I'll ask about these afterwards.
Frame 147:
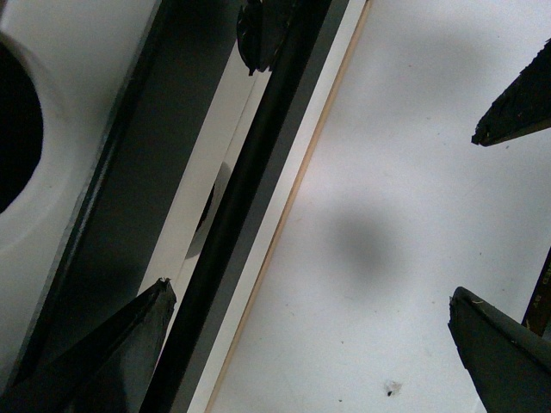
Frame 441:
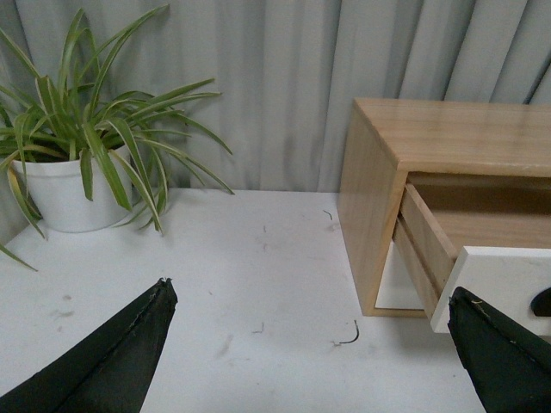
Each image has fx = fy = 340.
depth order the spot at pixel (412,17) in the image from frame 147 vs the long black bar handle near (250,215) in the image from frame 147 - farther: The spot at pixel (412,17) in the image from frame 147
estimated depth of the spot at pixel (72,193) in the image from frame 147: 7.4 centimetres
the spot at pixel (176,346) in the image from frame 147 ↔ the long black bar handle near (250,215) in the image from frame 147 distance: 3.8 centimetres
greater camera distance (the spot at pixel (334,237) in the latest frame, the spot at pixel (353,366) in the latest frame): The spot at pixel (334,237) in the latest frame
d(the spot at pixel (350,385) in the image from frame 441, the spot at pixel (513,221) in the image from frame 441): 26.6 centimetres
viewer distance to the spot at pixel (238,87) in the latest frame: 60.3 centimetres
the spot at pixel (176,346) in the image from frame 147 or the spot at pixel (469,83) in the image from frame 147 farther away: The spot at pixel (469,83) in the image from frame 147
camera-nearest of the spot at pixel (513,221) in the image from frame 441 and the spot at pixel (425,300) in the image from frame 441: The spot at pixel (425,300) in the image from frame 441
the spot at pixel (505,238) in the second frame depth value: 37.0 centimetres
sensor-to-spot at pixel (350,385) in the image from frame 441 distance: 35.4 centimetres
